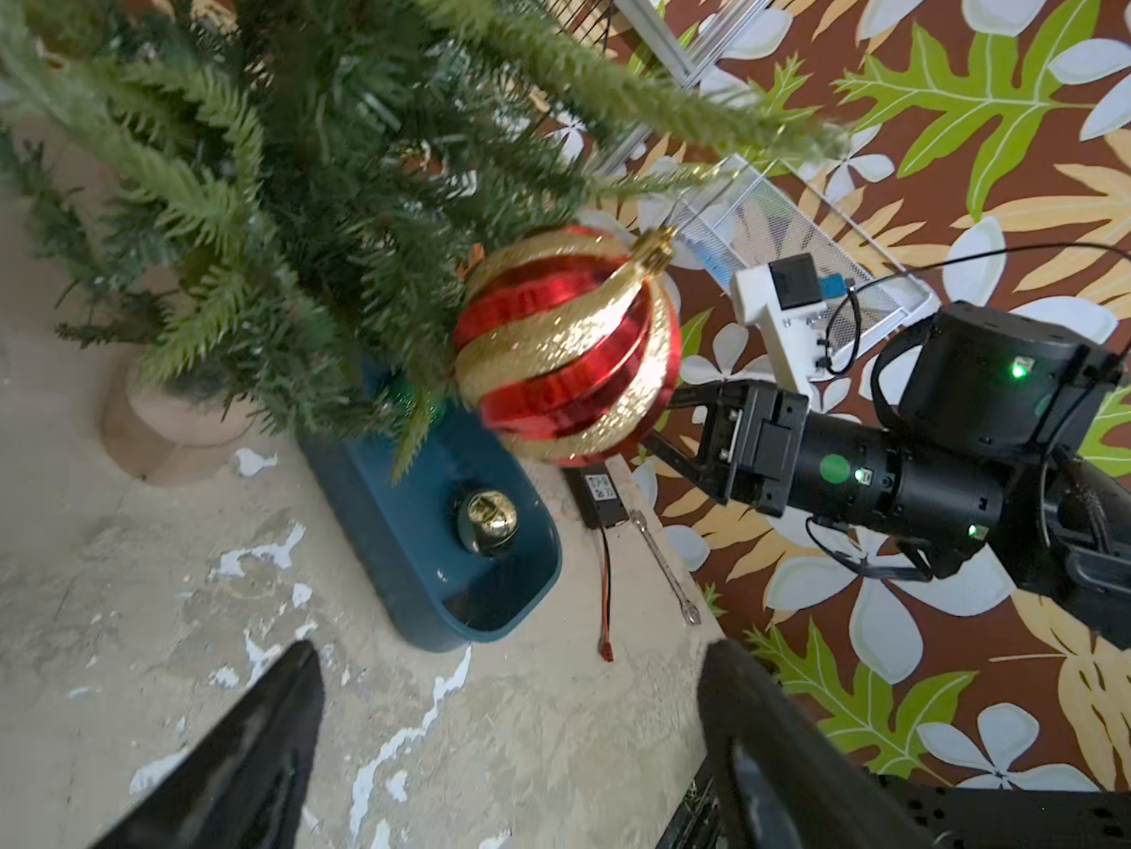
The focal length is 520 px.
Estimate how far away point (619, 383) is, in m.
0.148
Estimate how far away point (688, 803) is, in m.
0.488
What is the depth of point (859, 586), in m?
0.667
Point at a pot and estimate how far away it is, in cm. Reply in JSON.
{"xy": [166, 433], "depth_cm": 30.6}
